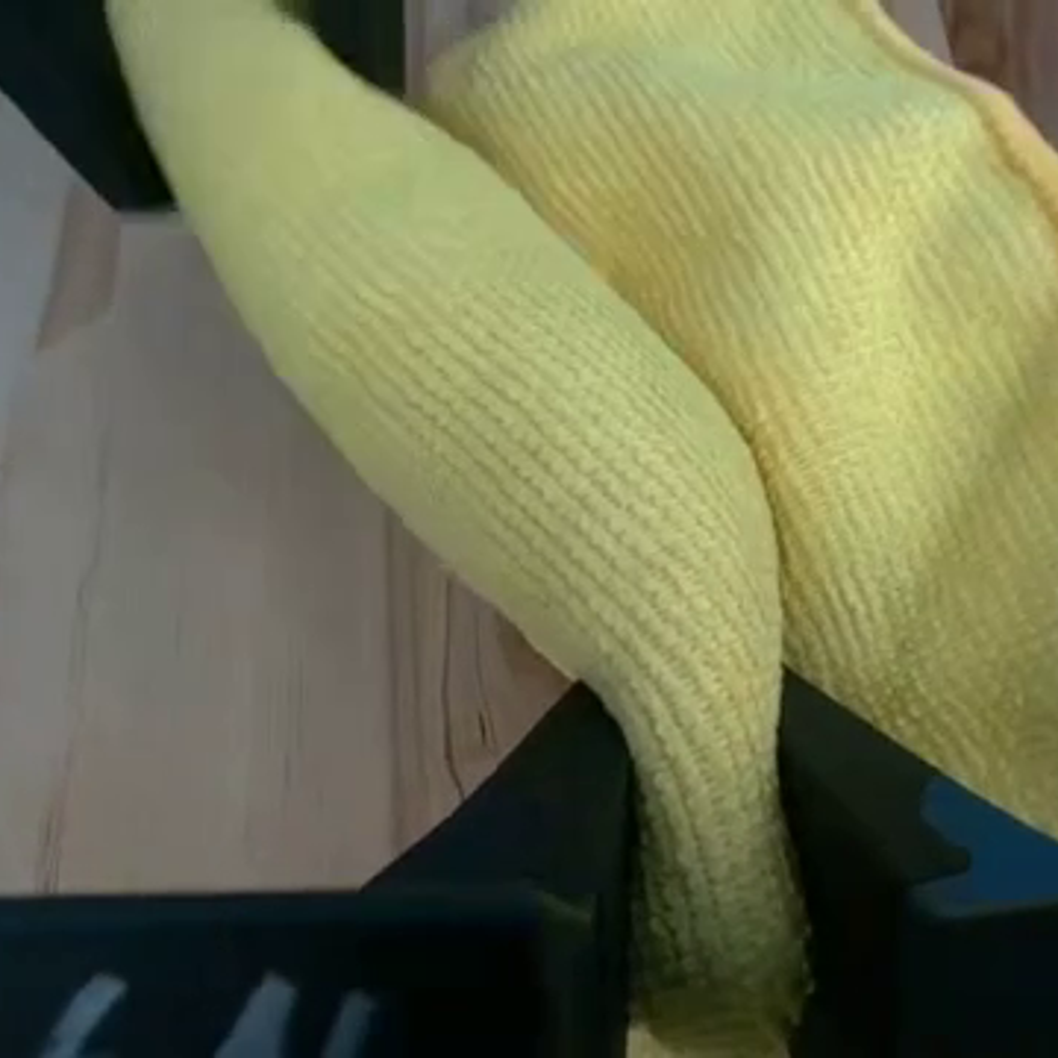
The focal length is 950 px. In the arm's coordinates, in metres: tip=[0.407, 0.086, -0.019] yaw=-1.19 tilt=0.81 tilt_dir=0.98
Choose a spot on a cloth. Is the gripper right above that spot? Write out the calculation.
Cloth: pixel (703, 310)
Where the gripper would land: (697, 694)
Gap right in the image: about 0.005 m
Gap up in the image: about 0.045 m
Image right, in the arm's axes = (cos(yaw), sin(yaw)) = (cos(-1.19), sin(-1.19)) = (0.372, -0.928)
Image up, in the arm's axes = (-sin(yaw), cos(yaw)) = (0.928, 0.372)
Move = gap right * image right + gap up * image up = 0.005 * (0.372, -0.928) + 0.045 * (0.928, 0.372) = (0.044, 0.012) m
Goal = tip + move = (0.407, 0.086) + (0.044, 0.012) = (0.451, 0.098) m
Length of the move = sqrt(0.044^2 + 0.012^2) = 0.046 m
Lined up (within 0.02 m)? 0.046 >= 0.02, so no
